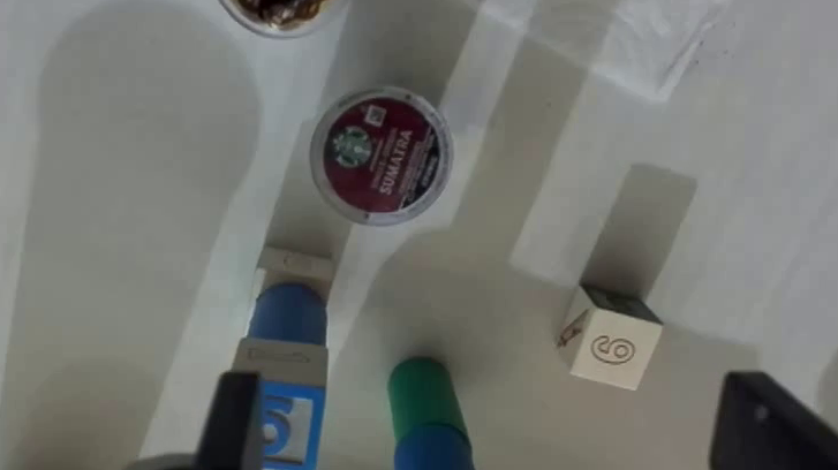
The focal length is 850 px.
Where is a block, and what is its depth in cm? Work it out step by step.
Location: (614, 330)
Endpoints: (567, 322), (651, 354)
Span in pixels = √((651 - 567)² + (354 - 322)²) = 90 px
Real span ≈ 3.5 cm
Distance = focal length × real span / span in pixels = 850 × 3.5 / 90 = 33.1 cm
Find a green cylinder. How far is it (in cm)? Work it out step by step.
Location: (420, 384)
Endpoints: (391, 407), (456, 396)
Span in pixels = √((456 - 391)² + (407 - 396)²) = 66 px
Real span ≈ 2.7 cm
Distance = focal length × real span / span in pixels = 850 × 2.7 / 66 = 34.8 cm
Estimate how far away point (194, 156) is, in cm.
34.0
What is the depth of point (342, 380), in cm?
37.5
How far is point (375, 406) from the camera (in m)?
0.380
